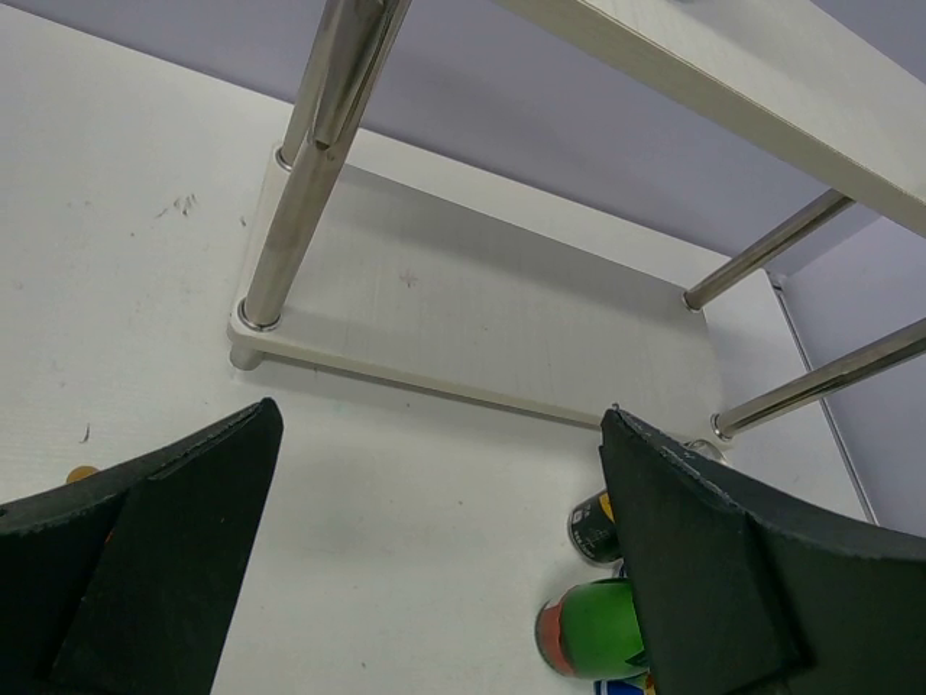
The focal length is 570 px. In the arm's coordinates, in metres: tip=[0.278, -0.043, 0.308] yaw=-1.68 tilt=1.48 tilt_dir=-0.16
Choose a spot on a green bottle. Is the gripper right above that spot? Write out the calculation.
Green bottle: at (586, 630)
Spot straight below the gripper: (247, 598)
Offset right in the picture ≈ 0.225 m
Offset up in the picture ≈ -0.012 m
Picture right, in the arm's axes = (cos(yaw), sin(yaw)) = (cos(-1.68), sin(-1.68)) = (-0.109, -0.994)
Picture up, in the arm's axes = (-sin(yaw), cos(yaw)) = (0.994, -0.109)
Move = offset right × picture right + offset up × picture up = 0.225 × (-0.109, -0.994) + (-0.012) × (0.994, -0.109) = (-0.036, -0.222) m
Goal = tip + move = (0.278, -0.043) + (-0.036, -0.222) = (0.242, -0.265) m
Length of the move = √((-0.036)² + (-0.222)²) = 0.225 m
Lined up (within 0.02 m)? 0.225 ≥ 0.02, so no
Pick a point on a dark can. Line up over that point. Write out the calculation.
Dark can: at (593, 535)
Spot straight below the gripper: (247, 598)
Offset right in the picture ≈ 0.267 m
Offset up in the picture ≈ 0.069 m
Picture right, in the arm's axes = (cos(yaw), sin(yaw)) = (cos(-1.68), sin(-1.68)) = (-0.109, -0.994)
Picture up, in the arm's axes = (-sin(yaw), cos(yaw)) = (0.994, -0.109)
Move = offset right × picture right + offset up × picture up = 0.267 × (-0.109, -0.994) + 0.069 × (0.994, -0.109) = (0.039, -0.273) m
Goal = tip + move = (0.278, -0.043) + (0.039, -0.273) = (0.317, -0.316) m
Length of the move = √(0.039² + (-0.273)²) = 0.276 m
Lined up already (within 0.02 m)? 0.276 ≥ 0.02, so no
